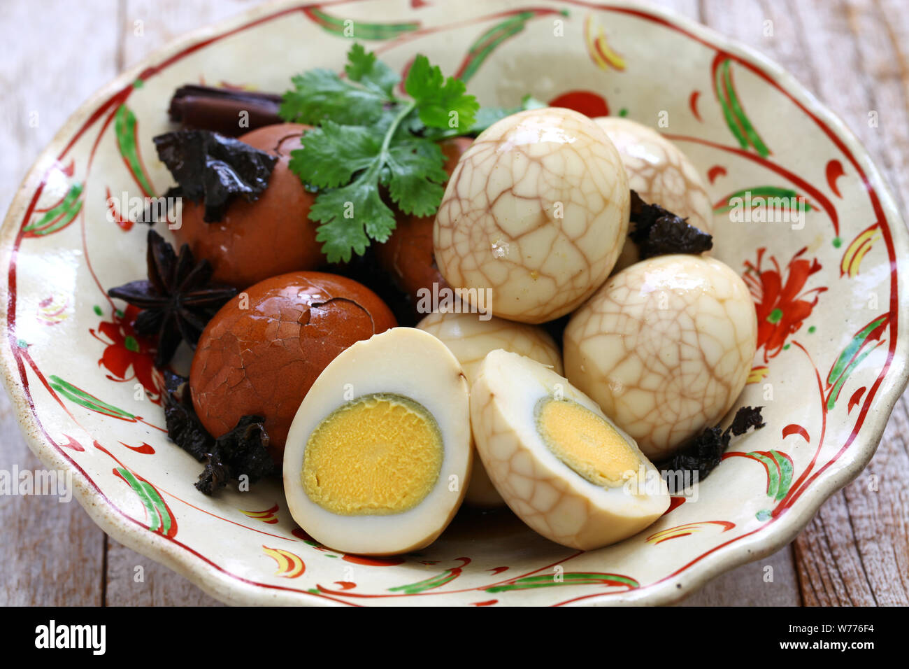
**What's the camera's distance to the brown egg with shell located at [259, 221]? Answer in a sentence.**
Looking through the camera, the brown egg with shell located at [259, 221] is about 12.1 inches away.

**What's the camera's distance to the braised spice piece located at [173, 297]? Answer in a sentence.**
Looking through the camera, the braised spice piece located at [173, 297] is about 12.2 inches away.

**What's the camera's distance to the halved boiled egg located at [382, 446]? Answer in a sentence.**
Looking through the camera, the halved boiled egg located at [382, 446] is about 10.8 inches away.

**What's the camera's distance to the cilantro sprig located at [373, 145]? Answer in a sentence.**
Looking through the camera, the cilantro sprig located at [373, 145] is about 12.3 inches away.

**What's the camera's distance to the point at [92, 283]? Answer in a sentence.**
Looking through the camera, the point at [92, 283] is about 12.2 inches away.

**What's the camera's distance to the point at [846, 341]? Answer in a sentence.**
Looking through the camera, the point at [846, 341] is about 11.2 inches away.

